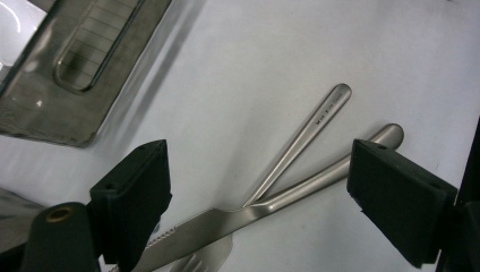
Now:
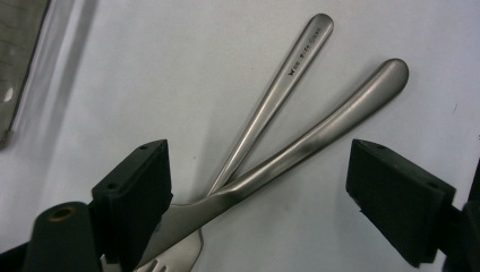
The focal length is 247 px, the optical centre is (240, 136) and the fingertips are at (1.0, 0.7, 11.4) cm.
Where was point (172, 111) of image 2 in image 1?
[223, 137]
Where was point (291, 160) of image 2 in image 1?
[311, 188]
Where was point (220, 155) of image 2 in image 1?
[255, 177]
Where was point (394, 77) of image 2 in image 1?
[393, 137]
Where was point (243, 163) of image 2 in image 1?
[273, 185]
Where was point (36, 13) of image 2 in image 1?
[135, 51]
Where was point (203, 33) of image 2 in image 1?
[255, 83]
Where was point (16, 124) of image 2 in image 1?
[100, 129]
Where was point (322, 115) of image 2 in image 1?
[338, 156]
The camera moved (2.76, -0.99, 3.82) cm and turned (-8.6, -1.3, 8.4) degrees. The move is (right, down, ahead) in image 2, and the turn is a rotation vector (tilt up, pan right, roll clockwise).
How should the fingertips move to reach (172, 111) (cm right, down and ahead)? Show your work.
Match in image 1: (223, 137)
Lens distortion: small
With the camera's turn undone = (223, 137) rotated by (8.6, 1.3, -8.4) degrees = (226, 102)
Disparity in x = 226 - 172 = 54 px
Pixels from centre = 226 - 240 = -14 px
Depth = (focal length * move right - pixels from centre * move ahead) / disparity = (247 * 2.76 - (-14) * 3.82) / 54 = (681.72 - (-53.48)) / 54 = 735.2 / 54 = 13.6 cm
Right of the camera = (x - centre x) * depth / focal length = (172 - 240) * 13.6 / 247 = -3.7 cm
Down from the camera = (y - centre y) * depth / focal length = (111 - 136) * 13.6 / 247 = -1.4 cm
From the fingertips = (right, down, depth) - fingertips = (-3.7, -1.4, 13.6) - (1.0, 0.7, 11.4) = (-4.7, -2.1, 2.2) cm
Between the fingers? no
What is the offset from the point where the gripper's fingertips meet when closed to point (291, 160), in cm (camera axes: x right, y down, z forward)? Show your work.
Match in image 1: (311, 188)
Lens distortion: small
With the camera's turn undone = (311, 188) rotated by (8.6, 1.3, -8.4) degrees = (320, 139)
Disparity in x = 320 - 291 = 29 px
Pixels from centre = 320 - 240 = 80 px
Depth = (focal length * move right - pixels from centre * move ahead) / disparity = (247 * 2.76 - 80 * 3.82) / 29 = (681.72 - 305.6) / 29 = 376.12 / 29 = 13.0 cm
Right of the camera = (x - centre x) * depth / focal length = (291 - 240) * 13.0 / 247 = 2.7 cm
Down from the camera = (y - centre y) * depth / focal length = (160 - 136) * 13.0 / 247 = 1.3 cm
From the fingertips = (right, down, depth) - fingertips = (2.7, 1.3, 13.0) - (1.0, 0.7, 11.4) = (1.7, 0.6, 1.6) cm
Between the fingers? maybe
